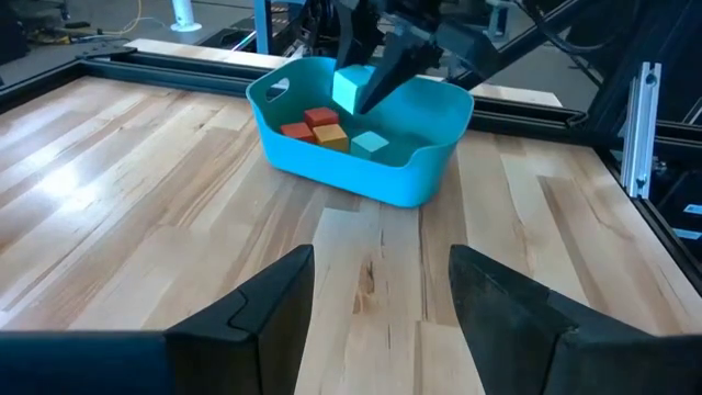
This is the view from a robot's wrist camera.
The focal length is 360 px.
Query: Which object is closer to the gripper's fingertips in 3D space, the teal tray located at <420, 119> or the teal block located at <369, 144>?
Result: teal block
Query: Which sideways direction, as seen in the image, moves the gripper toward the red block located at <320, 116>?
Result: left
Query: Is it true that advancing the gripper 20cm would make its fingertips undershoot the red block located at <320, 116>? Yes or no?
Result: yes
